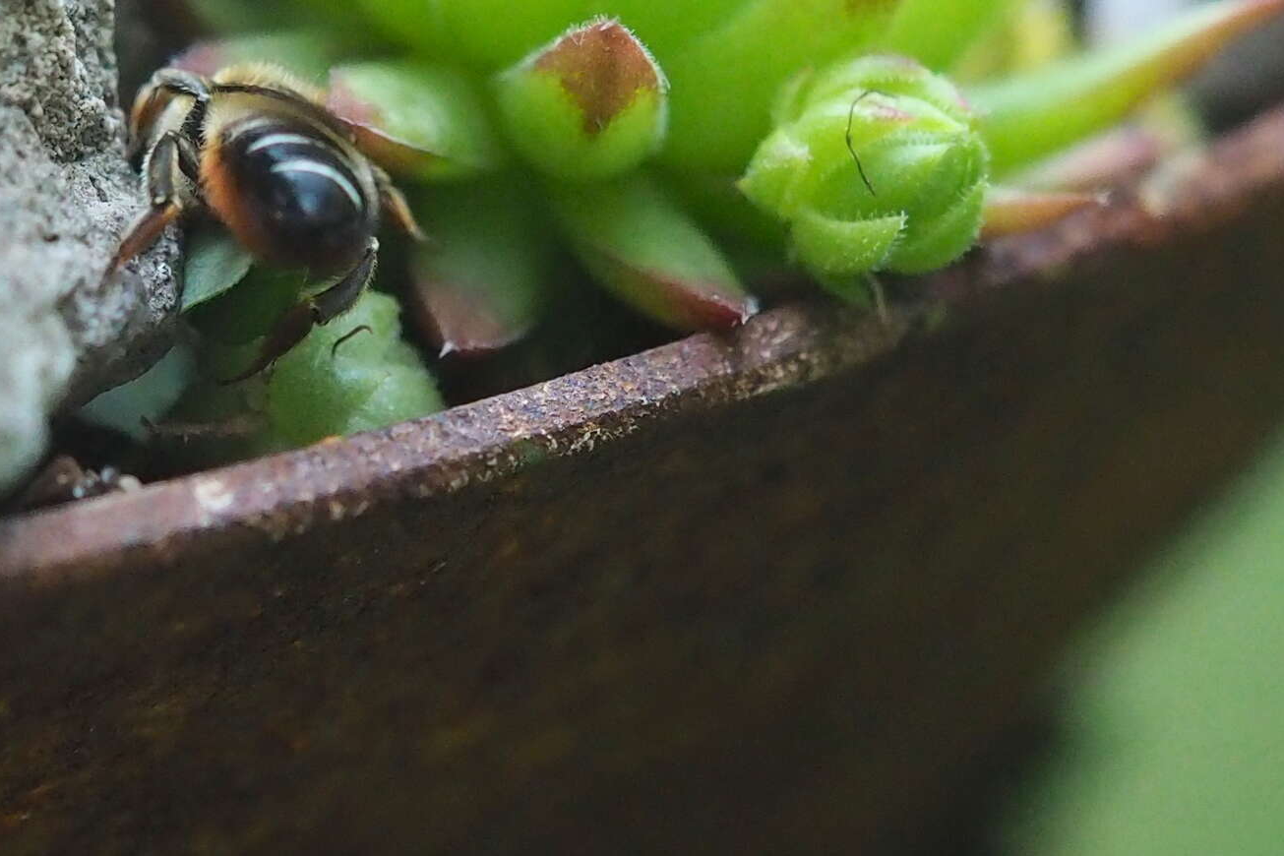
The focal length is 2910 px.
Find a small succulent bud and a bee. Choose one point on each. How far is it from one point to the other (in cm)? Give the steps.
Small succulent bud: at (873, 171), depth ≈ 11.6 cm
Bee: at (268, 185), depth ≈ 10.7 cm
Difference in the image plane ≈ 2.3 cm
Depth difference = 11.6 − 10.7 = 0.9 cm
Straight-line distance = √(difference in the image plane² + depth difference²) = √(2.3² + 0.9²) = 2.5 cm
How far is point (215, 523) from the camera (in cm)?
10.0
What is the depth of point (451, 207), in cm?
12.3
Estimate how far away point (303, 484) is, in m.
0.102
